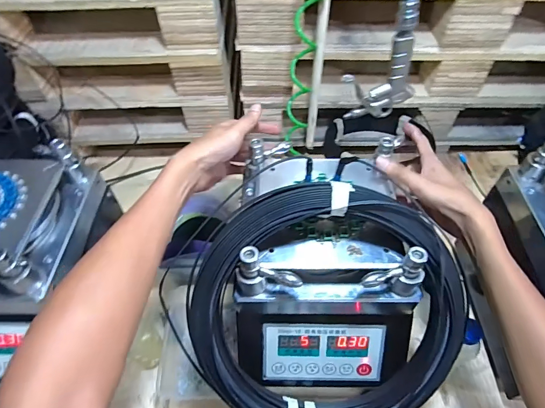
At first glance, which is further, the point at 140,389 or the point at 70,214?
the point at 140,389

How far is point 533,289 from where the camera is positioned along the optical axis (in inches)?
14.09

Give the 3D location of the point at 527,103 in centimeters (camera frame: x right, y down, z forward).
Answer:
(63.2, -24.7, 88.4)

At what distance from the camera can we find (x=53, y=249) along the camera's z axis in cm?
47.1

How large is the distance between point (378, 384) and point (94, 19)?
97.6 centimetres

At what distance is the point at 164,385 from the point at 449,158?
0.793 m

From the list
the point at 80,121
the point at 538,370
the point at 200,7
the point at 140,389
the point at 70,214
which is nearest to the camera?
the point at 538,370

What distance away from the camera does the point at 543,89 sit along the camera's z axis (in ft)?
3.434

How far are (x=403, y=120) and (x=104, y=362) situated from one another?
90.0 cm

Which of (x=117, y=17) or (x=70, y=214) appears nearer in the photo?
(x=70, y=214)

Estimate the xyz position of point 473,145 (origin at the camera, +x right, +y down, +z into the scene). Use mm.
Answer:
(561, -162, 993)

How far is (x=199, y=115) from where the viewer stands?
957 mm

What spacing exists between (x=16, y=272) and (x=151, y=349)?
0.267 metres

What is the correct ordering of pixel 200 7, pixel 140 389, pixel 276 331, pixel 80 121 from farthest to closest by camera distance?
pixel 80 121, pixel 200 7, pixel 140 389, pixel 276 331

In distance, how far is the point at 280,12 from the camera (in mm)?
744

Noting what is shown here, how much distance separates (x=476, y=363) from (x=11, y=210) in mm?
722

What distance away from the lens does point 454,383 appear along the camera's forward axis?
0.555 m

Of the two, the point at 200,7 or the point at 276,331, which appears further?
the point at 200,7

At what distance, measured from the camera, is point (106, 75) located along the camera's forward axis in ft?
3.050

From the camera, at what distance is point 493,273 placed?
379 mm

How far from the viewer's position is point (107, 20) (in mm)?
868

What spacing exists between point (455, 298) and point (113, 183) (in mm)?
752

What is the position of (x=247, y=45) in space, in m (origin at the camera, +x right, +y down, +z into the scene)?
(-0.054, -0.347, 0.794)
